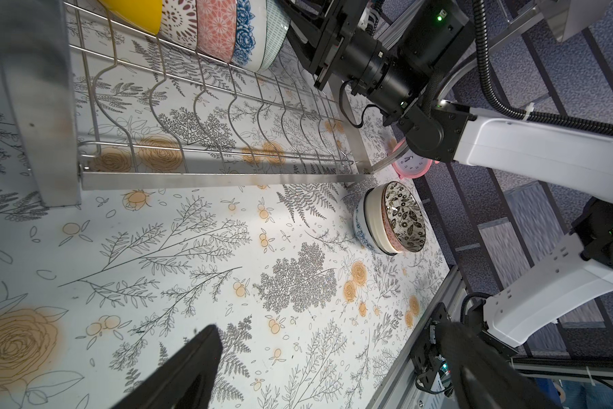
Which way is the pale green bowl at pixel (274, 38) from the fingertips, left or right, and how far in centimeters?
Left: 6.7 centimetres.

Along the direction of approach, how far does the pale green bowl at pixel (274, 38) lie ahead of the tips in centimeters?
Around 26.9 centimetres.

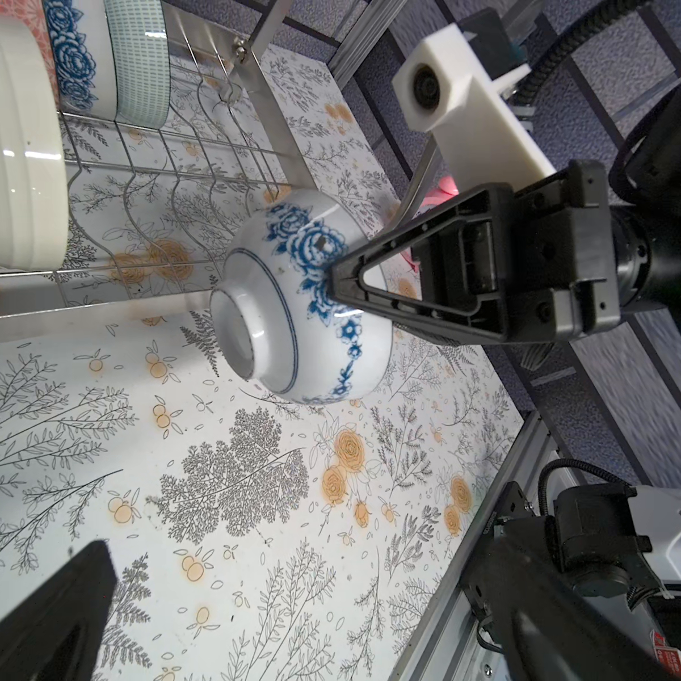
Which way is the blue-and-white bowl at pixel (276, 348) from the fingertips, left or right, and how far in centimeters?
Left: 0.9 centimetres.

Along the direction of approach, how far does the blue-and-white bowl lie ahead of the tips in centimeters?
Around 9.4 centimetres.

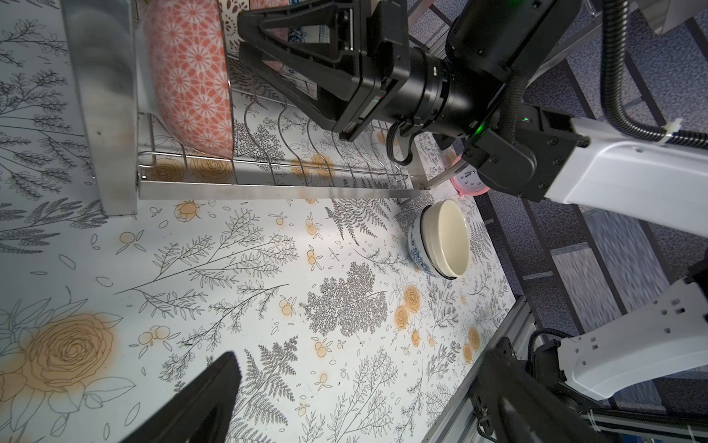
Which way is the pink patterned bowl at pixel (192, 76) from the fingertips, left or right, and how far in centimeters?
Left: 10.4 centimetres.

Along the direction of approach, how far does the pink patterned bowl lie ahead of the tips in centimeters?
Around 11.5 centimetres.

